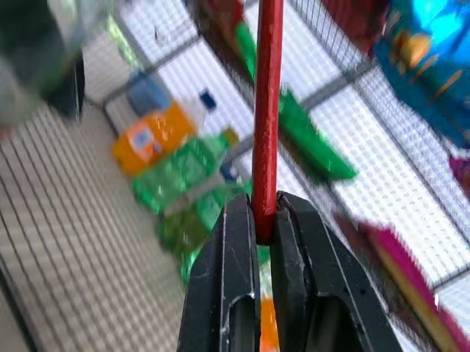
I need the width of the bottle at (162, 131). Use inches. 2.5
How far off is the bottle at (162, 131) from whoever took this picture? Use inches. 15.8
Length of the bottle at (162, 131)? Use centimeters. 16.6
